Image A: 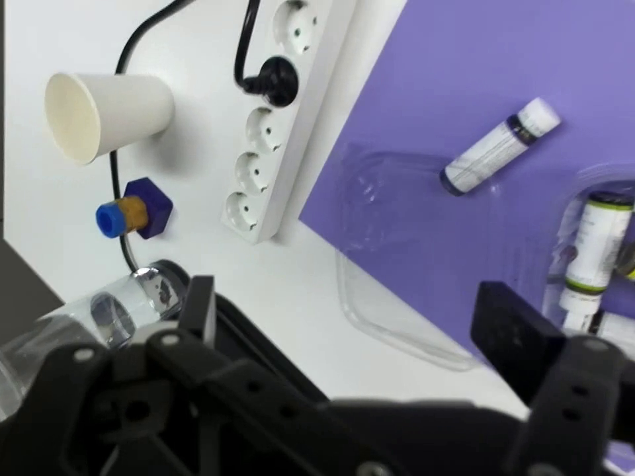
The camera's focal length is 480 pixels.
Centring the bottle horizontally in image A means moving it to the left.
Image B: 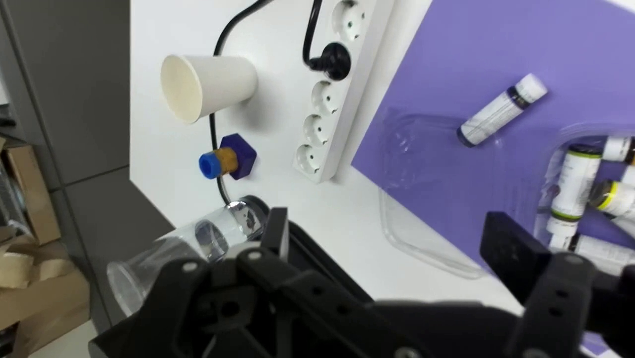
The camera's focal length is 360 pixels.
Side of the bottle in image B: right.
